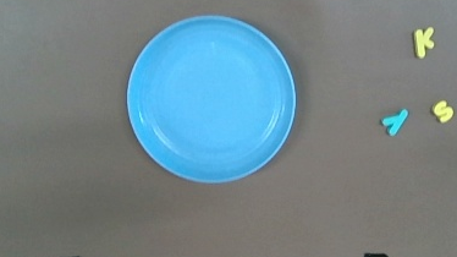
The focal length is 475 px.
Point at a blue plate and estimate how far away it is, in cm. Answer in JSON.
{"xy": [212, 99], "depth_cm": 57.8}
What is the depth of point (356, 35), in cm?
57.5
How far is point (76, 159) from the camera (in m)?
0.589
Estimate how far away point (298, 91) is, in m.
0.583
